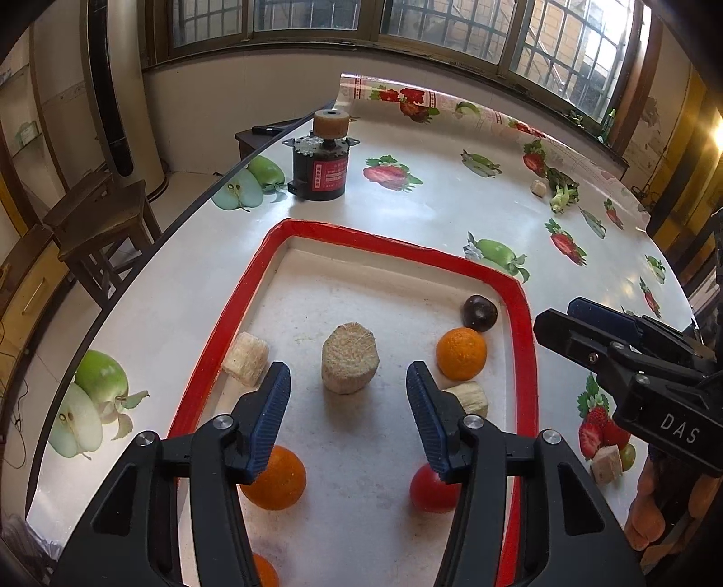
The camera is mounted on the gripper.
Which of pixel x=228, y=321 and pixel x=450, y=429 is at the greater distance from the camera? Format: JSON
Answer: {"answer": "pixel x=228, y=321"}
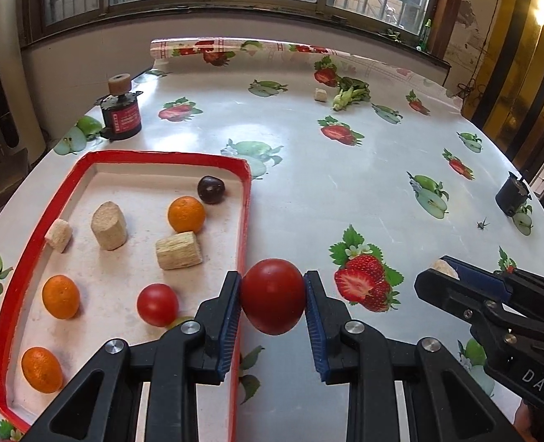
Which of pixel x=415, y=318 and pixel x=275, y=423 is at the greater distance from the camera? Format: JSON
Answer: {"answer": "pixel x=415, y=318"}
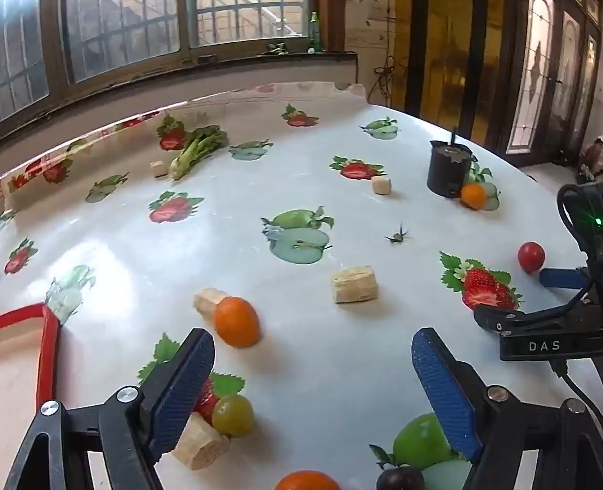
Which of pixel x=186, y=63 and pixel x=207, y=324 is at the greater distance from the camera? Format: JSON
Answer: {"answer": "pixel x=186, y=63"}
